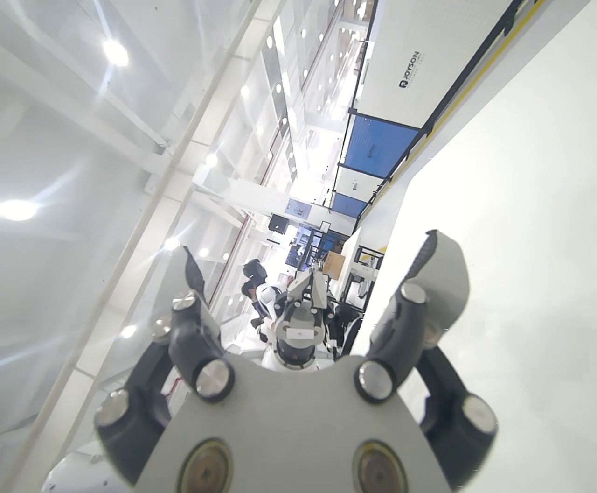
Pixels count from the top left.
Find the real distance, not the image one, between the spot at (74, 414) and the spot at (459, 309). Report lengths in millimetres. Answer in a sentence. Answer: The real-world distance between the spot at (74, 414) and the spot at (459, 309) is approximately 5137 mm.
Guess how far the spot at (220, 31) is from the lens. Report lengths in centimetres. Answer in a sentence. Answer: Seen from the camera, the spot at (220, 31) lies at a depth of 334.3 cm.
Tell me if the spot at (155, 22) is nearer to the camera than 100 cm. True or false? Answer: false
